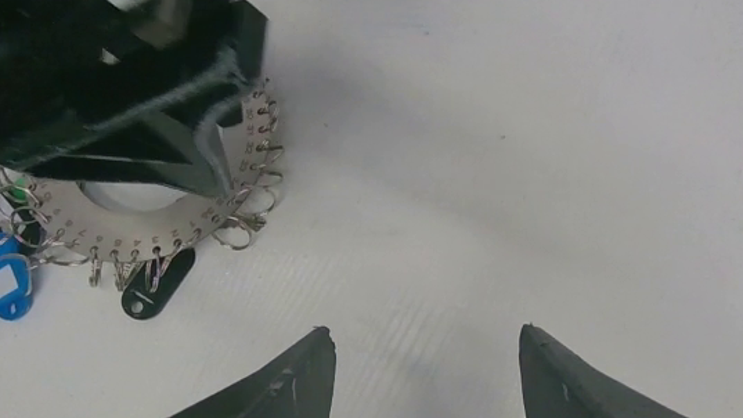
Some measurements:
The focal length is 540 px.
Question: Please estimate the fingertips' distance from the blue tag. Use centimeters. A rough figure will do. Format: JSON
Answer: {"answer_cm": 26}

